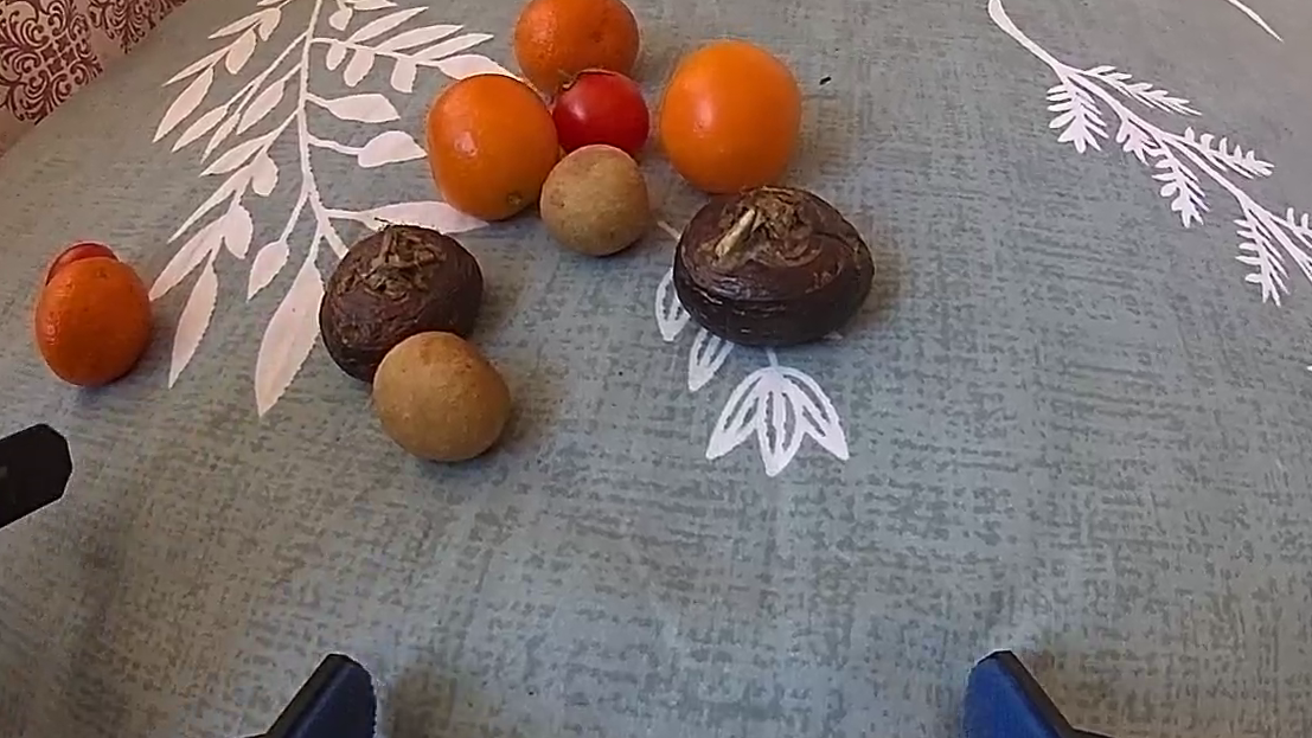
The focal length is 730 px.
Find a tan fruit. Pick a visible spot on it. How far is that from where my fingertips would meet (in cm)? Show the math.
Where the fingertips would meet: pixel (668, 660), depth ~ 12.9 cm
Tan fruit: pixel (443, 405), depth ~ 13.0 cm
Forward = object depth - fingertip depth = 13.0 - 12.9 = 0.1 cm
Right of the fingertips ~ -4.1 cm
Down from the fingertips ~ -4.6 cm
Distance = sqrt(forward**2 + right**2 + down**2) = sqrt(0.1**2 + (-4.1)**2 + (-4.6)**2) = 6.2 cm
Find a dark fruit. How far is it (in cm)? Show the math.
Pixel: (773, 267)
Edge pixels: (752, 191), (792, 343)
Size in the image = sqrt((792 - 752)**2 + (343 - 191)**2) = 157 px
Actual size ~ 3.2 cm
Distance = focal length * actual size / size in the image = 730 * 3.2 / 157 = 14.9 cm
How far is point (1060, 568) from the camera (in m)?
0.118
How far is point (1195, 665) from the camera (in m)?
0.104
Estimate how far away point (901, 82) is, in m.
0.203
